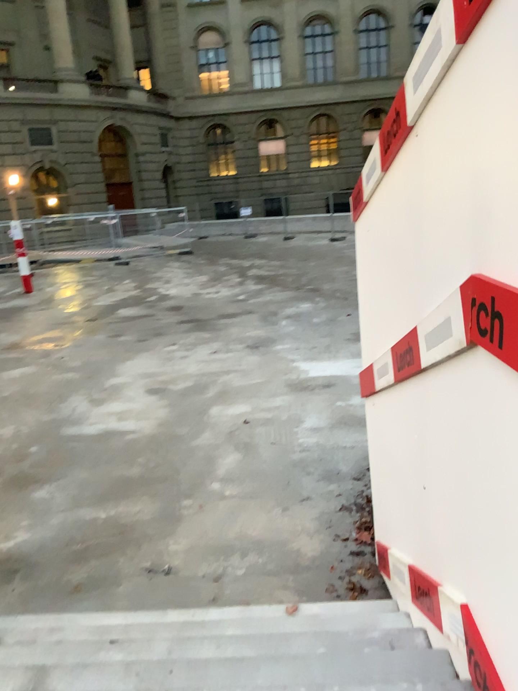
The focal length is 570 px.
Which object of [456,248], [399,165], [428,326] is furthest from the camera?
[399,165]

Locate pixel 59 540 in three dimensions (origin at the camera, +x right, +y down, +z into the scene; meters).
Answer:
(-1.32, 1.34, 3.81)

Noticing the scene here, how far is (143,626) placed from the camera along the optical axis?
234 centimetres

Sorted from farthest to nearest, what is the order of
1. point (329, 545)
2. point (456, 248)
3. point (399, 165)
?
point (329, 545) → point (399, 165) → point (456, 248)

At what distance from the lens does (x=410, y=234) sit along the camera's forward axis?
6.13ft

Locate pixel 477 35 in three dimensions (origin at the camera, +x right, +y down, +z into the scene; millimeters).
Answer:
(453, -625, 1181)

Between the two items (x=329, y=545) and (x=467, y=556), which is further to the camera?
(x=329, y=545)

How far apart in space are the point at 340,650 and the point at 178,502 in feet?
7.49

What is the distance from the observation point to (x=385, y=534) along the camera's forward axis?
2.84 metres

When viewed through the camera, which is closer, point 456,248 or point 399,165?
point 456,248

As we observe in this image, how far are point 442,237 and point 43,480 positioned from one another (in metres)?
3.97

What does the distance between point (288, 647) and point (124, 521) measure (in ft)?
7.08

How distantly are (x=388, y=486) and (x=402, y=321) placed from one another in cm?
89

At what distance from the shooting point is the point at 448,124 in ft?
4.61

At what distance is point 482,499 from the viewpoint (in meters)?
1.35

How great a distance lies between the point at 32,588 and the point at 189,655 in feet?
5.71

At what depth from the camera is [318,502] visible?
4.01m

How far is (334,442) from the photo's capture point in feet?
16.0

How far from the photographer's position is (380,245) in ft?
7.91

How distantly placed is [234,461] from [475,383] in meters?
3.50

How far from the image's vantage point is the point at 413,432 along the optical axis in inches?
81.7

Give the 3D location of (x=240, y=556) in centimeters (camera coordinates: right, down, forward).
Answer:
(-11, 132, 347)
